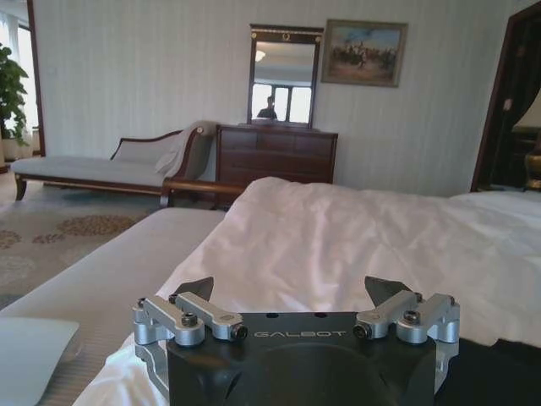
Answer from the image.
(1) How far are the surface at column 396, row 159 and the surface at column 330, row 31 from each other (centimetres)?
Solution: 149
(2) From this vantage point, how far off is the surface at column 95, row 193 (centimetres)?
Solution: 369
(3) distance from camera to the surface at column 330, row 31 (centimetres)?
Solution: 335
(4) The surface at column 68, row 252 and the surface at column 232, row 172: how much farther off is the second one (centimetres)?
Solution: 110
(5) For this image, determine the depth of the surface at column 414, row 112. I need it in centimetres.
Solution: 349
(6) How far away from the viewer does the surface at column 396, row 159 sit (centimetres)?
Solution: 362
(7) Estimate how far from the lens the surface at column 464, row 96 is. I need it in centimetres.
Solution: 342
